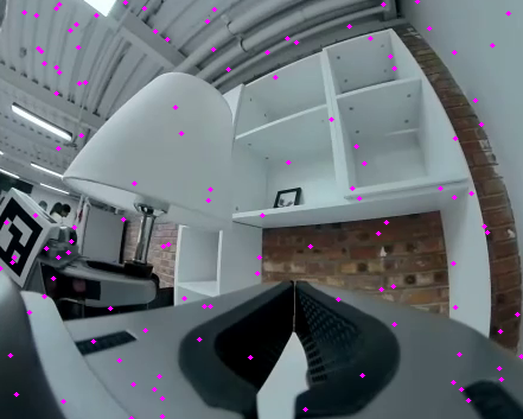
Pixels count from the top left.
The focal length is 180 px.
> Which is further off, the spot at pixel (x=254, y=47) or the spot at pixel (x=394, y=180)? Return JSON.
{"answer": "spot at pixel (x=254, y=47)"}
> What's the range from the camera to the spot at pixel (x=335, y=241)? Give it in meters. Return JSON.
{"answer_m": 0.669}
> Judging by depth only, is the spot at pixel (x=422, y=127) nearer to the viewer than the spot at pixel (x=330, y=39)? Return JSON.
{"answer": true}
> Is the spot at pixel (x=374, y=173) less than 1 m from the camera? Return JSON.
{"answer": true}
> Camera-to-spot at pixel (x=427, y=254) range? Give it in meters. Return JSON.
{"answer_m": 0.448}
